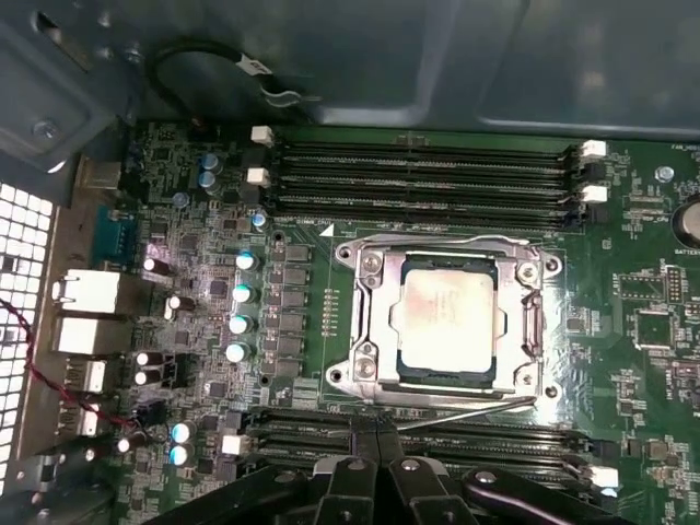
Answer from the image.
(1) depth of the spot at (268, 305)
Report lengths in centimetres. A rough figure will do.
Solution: That's 20 cm.
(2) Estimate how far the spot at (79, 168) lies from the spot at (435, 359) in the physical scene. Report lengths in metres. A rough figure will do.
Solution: 0.17 m or so.
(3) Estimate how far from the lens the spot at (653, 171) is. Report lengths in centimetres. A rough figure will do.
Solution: About 20 cm from the camera.
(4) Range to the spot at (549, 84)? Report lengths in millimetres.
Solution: About 171 mm.
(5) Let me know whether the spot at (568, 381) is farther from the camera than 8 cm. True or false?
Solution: true
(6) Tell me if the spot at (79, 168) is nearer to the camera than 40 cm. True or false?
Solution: true
